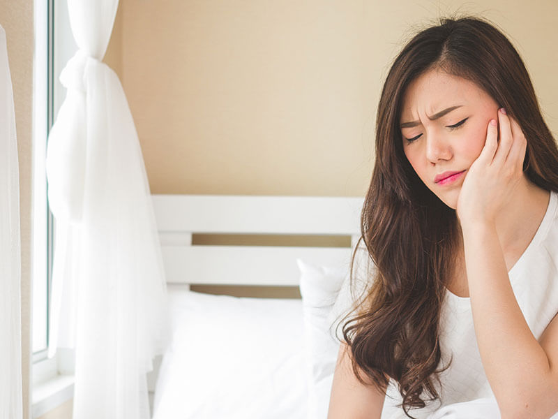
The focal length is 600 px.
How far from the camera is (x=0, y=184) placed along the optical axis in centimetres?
111

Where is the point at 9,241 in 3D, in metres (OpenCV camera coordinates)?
(-0.49, 0.06, 1.14)

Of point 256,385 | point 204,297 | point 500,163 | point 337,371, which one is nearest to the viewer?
point 500,163

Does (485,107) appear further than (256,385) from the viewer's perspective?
No

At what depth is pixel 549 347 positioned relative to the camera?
39.2 inches

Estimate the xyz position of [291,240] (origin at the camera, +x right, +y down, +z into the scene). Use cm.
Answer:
(5, 12, 226)

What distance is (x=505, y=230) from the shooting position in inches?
48.7

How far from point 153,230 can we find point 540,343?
1.12m

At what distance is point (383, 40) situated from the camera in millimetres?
2185

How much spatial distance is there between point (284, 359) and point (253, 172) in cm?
78

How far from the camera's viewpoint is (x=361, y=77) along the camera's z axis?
2198 millimetres

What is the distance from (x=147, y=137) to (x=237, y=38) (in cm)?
50

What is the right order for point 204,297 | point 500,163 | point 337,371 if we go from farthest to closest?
point 204,297, point 337,371, point 500,163

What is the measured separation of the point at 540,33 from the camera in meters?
2.11

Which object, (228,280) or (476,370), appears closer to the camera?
(476,370)

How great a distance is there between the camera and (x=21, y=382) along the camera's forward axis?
128 centimetres

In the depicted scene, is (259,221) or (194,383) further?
(259,221)

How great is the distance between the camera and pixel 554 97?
2106 mm

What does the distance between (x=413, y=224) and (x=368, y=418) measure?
0.42 meters

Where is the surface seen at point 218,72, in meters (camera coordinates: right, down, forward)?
(-0.22, -0.51, 2.27)

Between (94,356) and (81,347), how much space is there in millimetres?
42

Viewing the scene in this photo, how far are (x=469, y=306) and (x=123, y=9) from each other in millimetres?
1735

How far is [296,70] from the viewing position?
2230 mm
